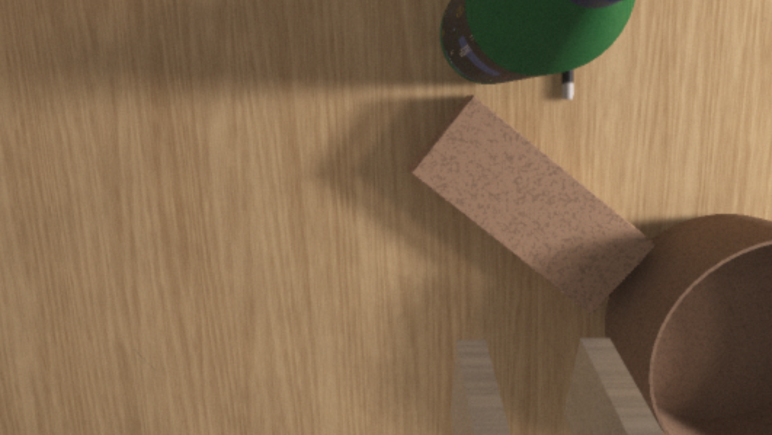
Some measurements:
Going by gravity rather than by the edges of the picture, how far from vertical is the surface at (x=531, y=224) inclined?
About 90°

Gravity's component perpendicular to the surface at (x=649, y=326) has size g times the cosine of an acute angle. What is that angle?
About 89°

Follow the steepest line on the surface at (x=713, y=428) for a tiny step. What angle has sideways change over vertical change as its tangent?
About 3°

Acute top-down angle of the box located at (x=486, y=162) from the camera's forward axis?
About 52°

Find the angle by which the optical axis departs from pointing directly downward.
About 12°

